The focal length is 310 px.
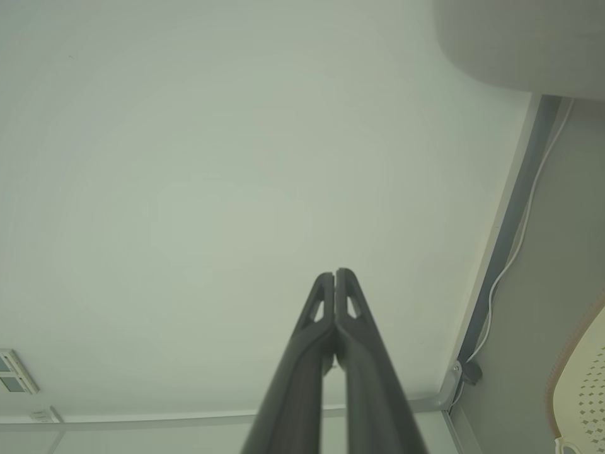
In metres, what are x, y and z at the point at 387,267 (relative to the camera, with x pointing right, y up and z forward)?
(0.210, -0.098, 0.741)

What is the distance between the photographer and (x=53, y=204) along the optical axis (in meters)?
0.674

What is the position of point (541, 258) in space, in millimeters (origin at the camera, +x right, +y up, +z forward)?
(515, -65, 614)

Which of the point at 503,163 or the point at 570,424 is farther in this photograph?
the point at 503,163

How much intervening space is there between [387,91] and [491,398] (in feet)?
2.716

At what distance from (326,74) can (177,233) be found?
44.6cm

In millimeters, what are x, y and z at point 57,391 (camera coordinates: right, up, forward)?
(-692, -463, 883)

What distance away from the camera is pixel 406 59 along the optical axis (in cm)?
57.7

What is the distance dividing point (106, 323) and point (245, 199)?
48.8 centimetres

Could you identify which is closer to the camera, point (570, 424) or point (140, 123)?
point (570, 424)

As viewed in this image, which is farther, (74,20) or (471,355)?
(471,355)

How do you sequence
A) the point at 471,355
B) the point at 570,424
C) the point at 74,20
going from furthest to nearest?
the point at 471,355, the point at 74,20, the point at 570,424

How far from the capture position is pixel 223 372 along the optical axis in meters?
0.863

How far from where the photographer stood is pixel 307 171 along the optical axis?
0.653m

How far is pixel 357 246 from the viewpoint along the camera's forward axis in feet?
2.360

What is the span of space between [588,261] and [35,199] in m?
1.071

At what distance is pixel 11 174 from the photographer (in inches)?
25.55

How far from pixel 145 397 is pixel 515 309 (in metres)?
1.035

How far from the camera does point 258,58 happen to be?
57.5 centimetres

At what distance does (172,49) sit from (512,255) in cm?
82.9

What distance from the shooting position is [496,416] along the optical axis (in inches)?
29.06

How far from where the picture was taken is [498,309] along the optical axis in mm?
752

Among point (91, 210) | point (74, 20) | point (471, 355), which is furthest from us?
point (471, 355)
